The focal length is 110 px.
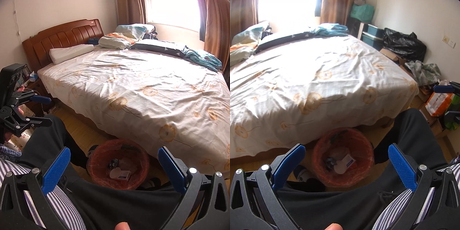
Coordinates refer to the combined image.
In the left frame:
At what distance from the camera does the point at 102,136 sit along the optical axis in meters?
1.013

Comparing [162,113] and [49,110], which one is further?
[49,110]

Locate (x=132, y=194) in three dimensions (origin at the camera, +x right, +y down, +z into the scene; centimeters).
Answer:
(4.6, 20.1, 22.0)

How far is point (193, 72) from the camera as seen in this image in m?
0.628

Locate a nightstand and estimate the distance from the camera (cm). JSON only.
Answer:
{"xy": [33, 87], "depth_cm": 107.1}

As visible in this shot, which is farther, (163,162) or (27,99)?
(27,99)

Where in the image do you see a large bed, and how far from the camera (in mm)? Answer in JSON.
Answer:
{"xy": [150, 85], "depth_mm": 534}

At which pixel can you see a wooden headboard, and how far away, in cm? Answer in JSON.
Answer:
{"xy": [65, 39], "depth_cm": 128.6}

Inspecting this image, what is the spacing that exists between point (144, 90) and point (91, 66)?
1.832ft

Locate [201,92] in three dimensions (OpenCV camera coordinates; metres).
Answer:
(0.476, -0.128, 0.453)

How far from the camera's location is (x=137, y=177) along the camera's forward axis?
491mm

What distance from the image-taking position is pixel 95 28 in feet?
5.269

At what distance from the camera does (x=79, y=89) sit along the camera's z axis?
2.007 feet

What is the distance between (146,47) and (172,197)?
4.513 ft

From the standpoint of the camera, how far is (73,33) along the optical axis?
4.400 ft

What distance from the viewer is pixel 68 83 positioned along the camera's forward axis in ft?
2.238

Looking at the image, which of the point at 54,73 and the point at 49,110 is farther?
the point at 49,110

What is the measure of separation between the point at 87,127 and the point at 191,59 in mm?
1298

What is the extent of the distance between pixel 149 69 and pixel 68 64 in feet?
2.725

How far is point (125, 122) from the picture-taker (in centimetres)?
46.6

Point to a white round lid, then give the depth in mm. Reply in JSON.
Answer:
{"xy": [116, 172], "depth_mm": 655}
